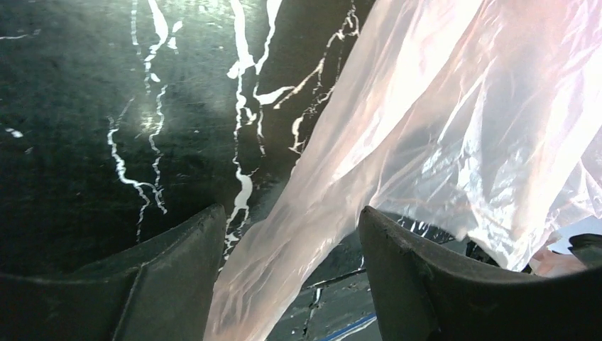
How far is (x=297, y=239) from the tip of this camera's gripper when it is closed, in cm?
4.7

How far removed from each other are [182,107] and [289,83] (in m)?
0.05

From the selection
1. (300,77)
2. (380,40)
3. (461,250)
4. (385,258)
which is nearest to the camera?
(385,258)

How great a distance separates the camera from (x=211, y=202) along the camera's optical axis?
0.483 feet

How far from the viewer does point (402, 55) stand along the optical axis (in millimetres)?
187

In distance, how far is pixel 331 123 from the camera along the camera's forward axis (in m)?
0.17

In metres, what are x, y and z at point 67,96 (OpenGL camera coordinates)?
(-0.074, 0.025, -0.099)

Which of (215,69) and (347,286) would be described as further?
(347,286)

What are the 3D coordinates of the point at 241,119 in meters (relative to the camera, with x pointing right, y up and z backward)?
(-0.025, 0.025, -0.140)

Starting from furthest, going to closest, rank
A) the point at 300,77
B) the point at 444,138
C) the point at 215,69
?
the point at 444,138
the point at 300,77
the point at 215,69

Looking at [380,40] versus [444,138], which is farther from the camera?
[444,138]

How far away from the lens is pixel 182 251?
9.1cm

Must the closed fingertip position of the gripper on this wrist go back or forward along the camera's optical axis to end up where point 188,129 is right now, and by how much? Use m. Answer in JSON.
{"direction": "back", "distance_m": 0.022}

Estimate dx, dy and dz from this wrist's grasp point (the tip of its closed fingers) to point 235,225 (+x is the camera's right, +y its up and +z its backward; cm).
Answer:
(-2.9, -1.0, -1.1)

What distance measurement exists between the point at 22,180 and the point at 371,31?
16.9 centimetres

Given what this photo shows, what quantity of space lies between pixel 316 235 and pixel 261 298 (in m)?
0.05

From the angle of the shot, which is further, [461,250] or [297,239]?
[461,250]

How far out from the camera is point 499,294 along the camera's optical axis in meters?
0.05

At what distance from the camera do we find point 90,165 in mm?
110

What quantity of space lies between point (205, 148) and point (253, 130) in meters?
0.03

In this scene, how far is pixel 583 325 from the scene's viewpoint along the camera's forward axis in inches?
1.46

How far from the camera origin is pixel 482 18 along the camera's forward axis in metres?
0.21

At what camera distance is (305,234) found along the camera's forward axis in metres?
0.19

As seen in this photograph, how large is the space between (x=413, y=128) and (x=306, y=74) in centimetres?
10.8

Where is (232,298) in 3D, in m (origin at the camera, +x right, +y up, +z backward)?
(-0.037, -0.073, -0.179)

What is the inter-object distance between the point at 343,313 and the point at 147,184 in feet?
0.72

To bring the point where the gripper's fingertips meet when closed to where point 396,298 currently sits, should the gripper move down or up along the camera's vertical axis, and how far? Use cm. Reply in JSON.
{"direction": "down", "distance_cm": 2.0}
